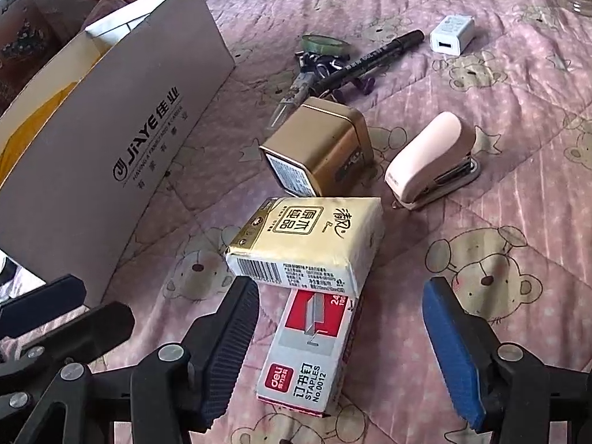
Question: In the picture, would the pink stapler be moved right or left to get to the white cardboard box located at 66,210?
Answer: left

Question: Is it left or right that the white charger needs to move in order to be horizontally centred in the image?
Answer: left

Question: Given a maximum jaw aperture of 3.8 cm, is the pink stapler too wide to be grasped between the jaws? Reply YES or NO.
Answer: YES

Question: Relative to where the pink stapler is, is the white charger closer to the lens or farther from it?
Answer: farther

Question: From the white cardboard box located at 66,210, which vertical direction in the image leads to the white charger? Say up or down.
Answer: up

